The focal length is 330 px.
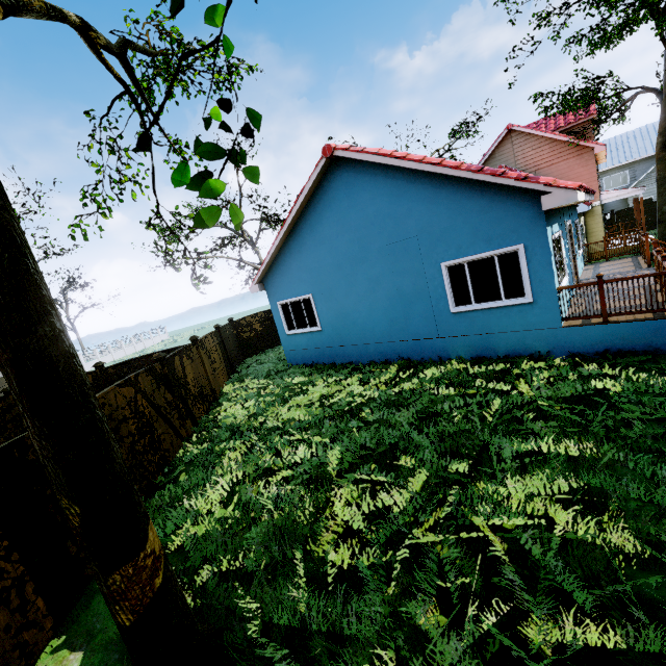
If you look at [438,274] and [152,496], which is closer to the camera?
[152,496]

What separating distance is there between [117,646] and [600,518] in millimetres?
5631

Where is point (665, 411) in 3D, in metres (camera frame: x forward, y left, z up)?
(5.12, -5.12, -1.21)

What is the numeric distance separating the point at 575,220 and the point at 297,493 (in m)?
14.9

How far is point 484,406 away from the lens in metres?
7.07

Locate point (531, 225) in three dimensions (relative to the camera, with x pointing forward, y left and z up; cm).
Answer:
(760, -453, 246)

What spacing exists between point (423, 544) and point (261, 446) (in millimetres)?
4134

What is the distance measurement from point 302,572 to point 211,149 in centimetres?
445

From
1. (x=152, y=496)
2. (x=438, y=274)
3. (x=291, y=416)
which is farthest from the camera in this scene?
(x=438, y=274)

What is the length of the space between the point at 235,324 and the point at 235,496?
13622 millimetres

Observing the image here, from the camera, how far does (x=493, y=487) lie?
4.35 meters

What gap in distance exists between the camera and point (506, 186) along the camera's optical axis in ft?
25.2

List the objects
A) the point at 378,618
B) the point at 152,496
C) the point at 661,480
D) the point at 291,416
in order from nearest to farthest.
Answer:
the point at 378,618
the point at 661,480
the point at 152,496
the point at 291,416

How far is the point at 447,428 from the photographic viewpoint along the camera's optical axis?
6.05 meters

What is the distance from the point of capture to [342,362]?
12461 millimetres

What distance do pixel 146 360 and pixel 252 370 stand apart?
4613 mm

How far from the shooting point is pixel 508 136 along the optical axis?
22.0 meters

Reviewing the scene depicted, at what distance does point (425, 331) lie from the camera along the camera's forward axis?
10.0 meters

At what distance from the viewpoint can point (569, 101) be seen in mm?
16422

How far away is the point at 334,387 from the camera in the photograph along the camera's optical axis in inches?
392

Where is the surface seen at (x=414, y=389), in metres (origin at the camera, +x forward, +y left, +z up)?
(9.11, -2.23, -1.55)

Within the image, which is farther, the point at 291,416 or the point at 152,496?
the point at 291,416

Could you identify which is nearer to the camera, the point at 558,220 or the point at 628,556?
the point at 628,556
